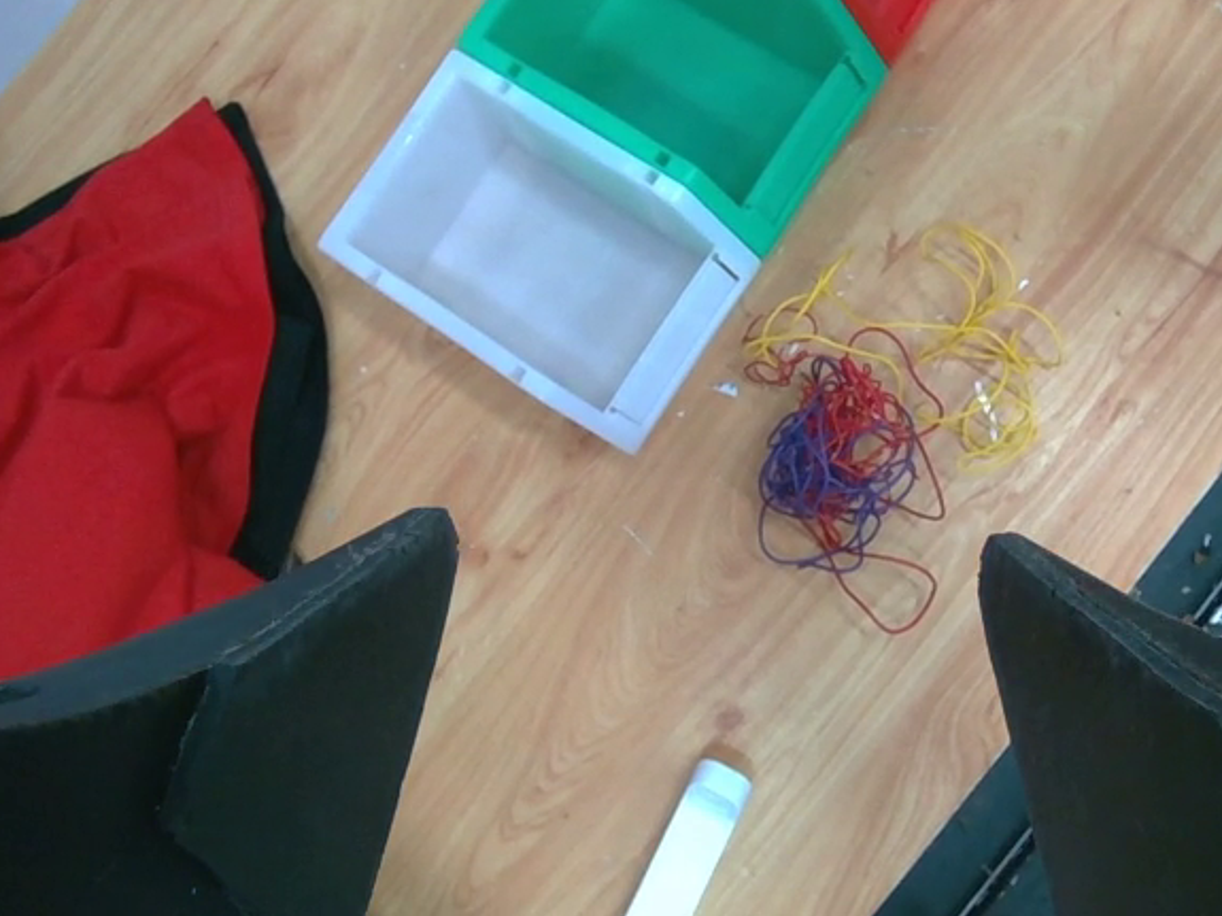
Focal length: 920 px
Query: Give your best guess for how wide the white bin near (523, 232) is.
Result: 11.9 centimetres
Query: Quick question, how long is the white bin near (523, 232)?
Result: 18.5 centimetres
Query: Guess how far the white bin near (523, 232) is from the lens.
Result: 51.9 centimetres
